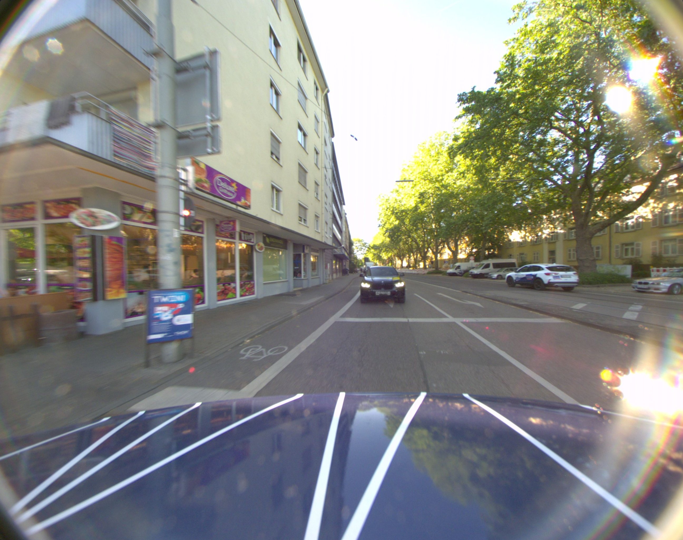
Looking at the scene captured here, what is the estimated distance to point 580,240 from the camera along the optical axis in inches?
762

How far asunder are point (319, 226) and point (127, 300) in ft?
51.6

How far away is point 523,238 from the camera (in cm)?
4386

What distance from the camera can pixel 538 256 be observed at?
39902 millimetres

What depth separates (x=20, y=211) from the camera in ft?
18.7

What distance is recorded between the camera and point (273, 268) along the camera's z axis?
13914 mm

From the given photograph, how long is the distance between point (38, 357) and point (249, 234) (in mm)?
7224

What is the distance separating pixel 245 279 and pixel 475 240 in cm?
5234

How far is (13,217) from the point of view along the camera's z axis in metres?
5.74

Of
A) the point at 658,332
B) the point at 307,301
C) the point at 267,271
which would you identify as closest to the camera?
the point at 658,332

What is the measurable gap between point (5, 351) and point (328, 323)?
651 centimetres

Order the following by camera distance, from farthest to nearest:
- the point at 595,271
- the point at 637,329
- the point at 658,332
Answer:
the point at 595,271, the point at 637,329, the point at 658,332

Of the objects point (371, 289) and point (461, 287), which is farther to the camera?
point (461, 287)

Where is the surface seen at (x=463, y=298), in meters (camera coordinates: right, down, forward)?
(6.80, 1.42, 13.50)

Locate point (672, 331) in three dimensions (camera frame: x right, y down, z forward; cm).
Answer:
(835, 149, 608)

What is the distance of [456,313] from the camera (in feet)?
30.5

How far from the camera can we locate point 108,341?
5239mm

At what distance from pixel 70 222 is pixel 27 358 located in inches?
102

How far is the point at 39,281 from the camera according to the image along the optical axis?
5.60m

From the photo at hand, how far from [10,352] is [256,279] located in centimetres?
704

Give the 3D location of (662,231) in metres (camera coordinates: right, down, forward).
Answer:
(31.33, -4.00, 23.50)

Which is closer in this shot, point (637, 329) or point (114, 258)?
point (114, 258)
